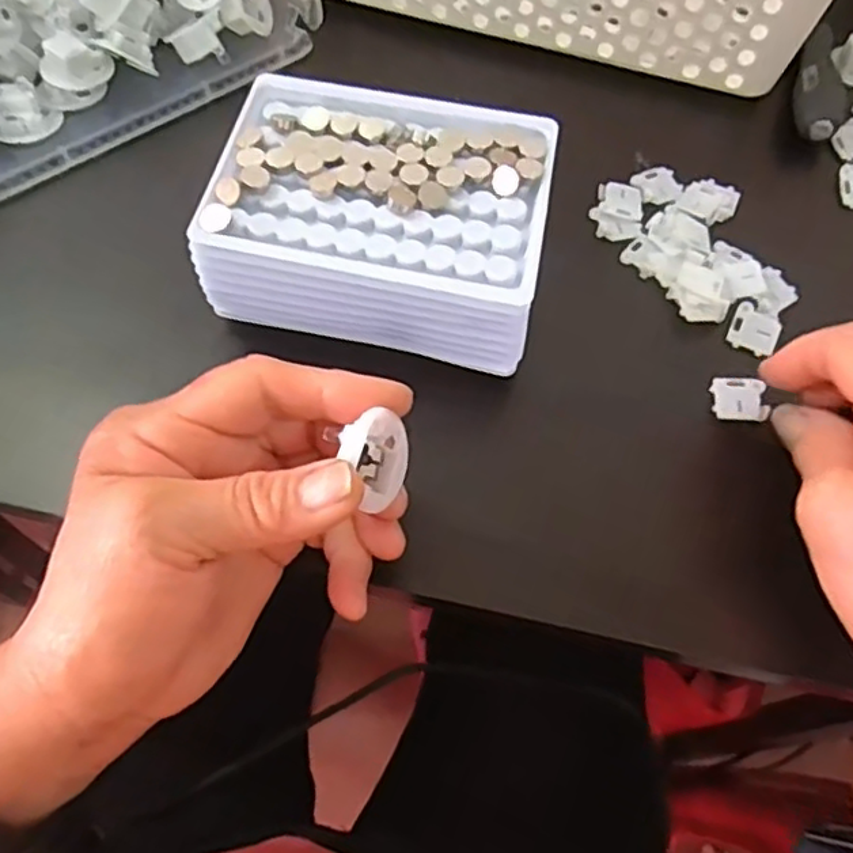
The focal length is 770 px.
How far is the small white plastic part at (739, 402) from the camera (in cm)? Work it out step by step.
Opposite edges: (711, 406), (770, 407)
True size ~ 2.5 cm
Size in pixels = sqrt((770 - 711)**2 + (407 - 406)**2) = 59 px
Distance from the camera = focal length * true size / size in pixels = 770 * 2.5 / 59 = 32.6 cm
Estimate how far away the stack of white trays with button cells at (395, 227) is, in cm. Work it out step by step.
Opposite edges: (200, 196), (542, 252)
True size ~ 14.6 cm
Size in pixels = sqrt((542 - 200)**2 + (252 - 196)**2) = 347 px
Distance from the camera = focal length * true size / size in pixels = 770 * 14.6 / 347 = 32.4 cm
